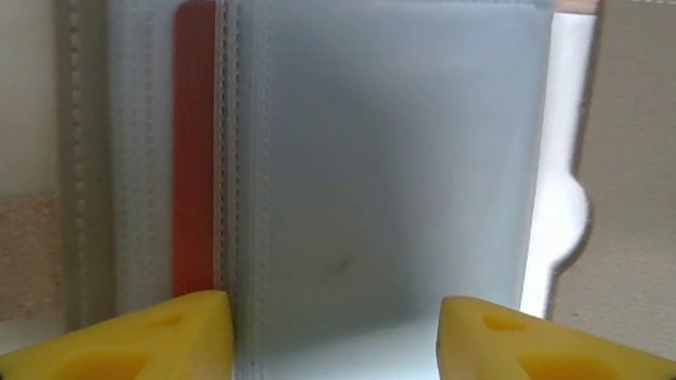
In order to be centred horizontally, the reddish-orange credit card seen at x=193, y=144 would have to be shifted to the right.
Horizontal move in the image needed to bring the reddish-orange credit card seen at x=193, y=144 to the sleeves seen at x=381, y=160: right.
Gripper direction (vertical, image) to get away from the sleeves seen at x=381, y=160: down.
